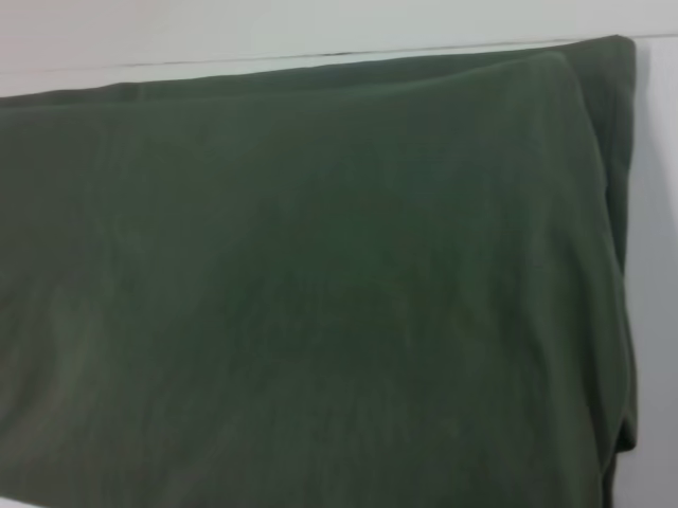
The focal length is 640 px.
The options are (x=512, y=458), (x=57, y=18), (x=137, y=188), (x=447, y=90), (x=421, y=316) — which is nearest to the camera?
(x=512, y=458)

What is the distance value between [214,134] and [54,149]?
11.3 centimetres

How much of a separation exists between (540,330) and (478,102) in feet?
0.363

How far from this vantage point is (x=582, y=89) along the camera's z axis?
27.7 cm

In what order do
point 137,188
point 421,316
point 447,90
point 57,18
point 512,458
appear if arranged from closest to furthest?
point 512,458 → point 421,316 → point 447,90 → point 137,188 → point 57,18

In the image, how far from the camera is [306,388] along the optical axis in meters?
0.258

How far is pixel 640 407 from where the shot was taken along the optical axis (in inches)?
8.54

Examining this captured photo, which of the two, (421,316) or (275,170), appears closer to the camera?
(421,316)

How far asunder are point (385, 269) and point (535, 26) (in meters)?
0.146

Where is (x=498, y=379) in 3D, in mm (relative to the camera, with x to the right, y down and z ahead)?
(56, 45, 234)

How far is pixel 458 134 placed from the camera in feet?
0.936

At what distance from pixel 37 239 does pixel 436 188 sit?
0.225m

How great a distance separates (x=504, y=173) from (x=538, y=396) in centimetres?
9.2

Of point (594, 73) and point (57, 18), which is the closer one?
point (594, 73)

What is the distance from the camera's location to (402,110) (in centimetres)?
30.9

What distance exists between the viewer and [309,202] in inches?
11.98

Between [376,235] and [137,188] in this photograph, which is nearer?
[376,235]

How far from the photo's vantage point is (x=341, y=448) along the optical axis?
0.793ft

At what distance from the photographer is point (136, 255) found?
0.327 metres

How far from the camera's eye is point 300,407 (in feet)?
0.837

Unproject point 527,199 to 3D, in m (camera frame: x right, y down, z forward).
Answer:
(0.072, -0.022, 0.257)

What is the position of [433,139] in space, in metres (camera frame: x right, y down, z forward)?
(0.040, -0.053, 0.291)

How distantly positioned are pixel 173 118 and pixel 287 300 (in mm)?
152
